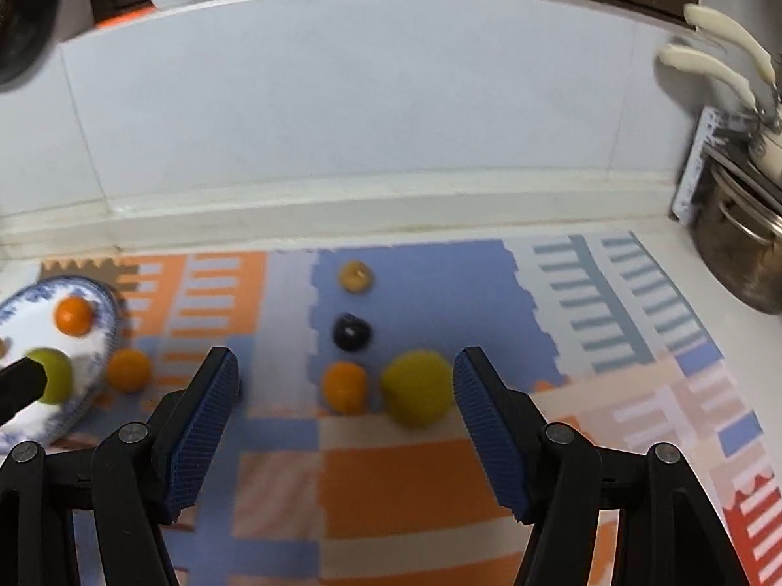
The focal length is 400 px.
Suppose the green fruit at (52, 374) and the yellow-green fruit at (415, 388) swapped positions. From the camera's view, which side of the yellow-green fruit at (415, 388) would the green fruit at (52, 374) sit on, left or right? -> right
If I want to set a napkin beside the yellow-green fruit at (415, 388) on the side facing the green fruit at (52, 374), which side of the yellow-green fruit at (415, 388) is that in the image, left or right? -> left
